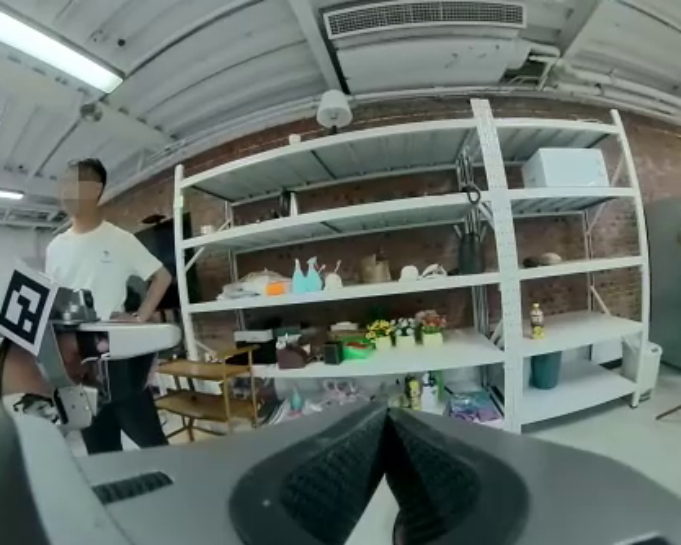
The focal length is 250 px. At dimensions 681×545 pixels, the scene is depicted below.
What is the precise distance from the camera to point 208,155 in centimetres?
234.7

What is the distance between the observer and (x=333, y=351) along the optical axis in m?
1.340

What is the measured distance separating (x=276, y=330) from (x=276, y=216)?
2.704 ft

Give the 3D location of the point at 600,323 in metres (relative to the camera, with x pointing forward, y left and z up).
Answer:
(1.051, -1.661, -0.321)

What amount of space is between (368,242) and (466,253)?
869mm

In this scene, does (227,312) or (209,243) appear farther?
(227,312)

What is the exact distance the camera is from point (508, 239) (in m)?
1.058

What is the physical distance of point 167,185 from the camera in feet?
8.388

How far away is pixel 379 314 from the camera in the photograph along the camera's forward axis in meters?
1.614

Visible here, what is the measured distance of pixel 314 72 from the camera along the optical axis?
1.895 m

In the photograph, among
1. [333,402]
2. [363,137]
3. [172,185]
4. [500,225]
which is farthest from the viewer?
[172,185]

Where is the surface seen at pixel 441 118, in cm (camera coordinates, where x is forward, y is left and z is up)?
(174.0, -77.5, 128.1)

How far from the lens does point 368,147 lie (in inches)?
56.17

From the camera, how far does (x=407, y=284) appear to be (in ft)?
3.916

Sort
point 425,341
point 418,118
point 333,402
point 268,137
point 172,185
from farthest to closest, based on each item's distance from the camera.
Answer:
1. point 172,185
2. point 268,137
3. point 418,118
4. point 333,402
5. point 425,341

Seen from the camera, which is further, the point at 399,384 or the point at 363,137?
the point at 399,384

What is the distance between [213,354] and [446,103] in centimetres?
266.5

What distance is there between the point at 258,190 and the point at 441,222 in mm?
1455

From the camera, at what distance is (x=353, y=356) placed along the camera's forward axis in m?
1.392

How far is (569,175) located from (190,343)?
8.544 ft

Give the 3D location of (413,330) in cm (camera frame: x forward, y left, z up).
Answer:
(142.0, -43.6, -35.1)

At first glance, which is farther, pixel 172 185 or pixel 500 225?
pixel 172 185

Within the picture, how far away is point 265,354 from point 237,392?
1.380 ft
